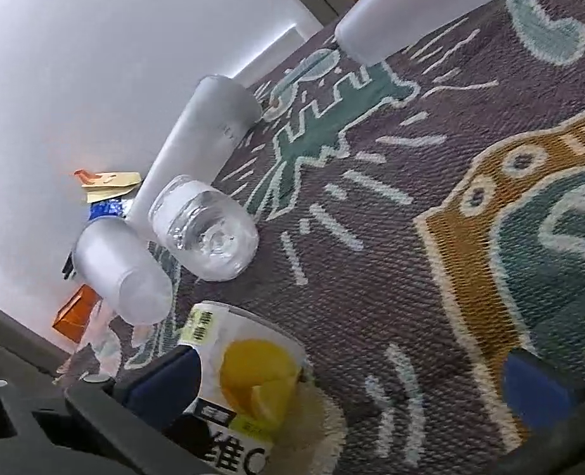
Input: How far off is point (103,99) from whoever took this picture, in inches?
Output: 73.9 in from the camera.
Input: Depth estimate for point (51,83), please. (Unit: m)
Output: Point (51,83) sits about 1.810 m away.
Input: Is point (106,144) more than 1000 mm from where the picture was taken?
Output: Yes.
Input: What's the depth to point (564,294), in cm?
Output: Somewhere near 15.4 cm.
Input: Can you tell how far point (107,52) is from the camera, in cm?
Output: The camera is 175.0 cm from point (107,52).
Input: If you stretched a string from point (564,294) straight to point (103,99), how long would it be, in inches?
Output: Just about 80.7 in.
